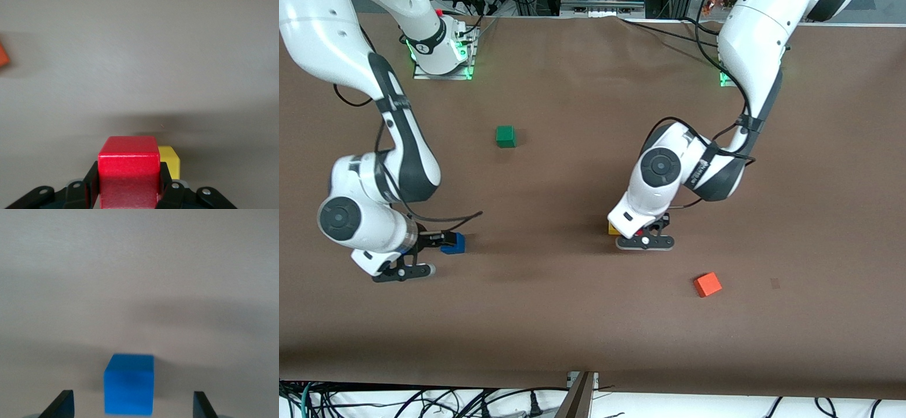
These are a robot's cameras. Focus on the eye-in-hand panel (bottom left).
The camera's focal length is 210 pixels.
distance from camera to the blue block near (129, 384): 205 millimeters
extra depth of point (226, 212) over point (55, 401): 83 millimeters
estimated depth of point (46, 330): 249 millimeters
camera-to-point (236, 258) distance: 221 millimeters
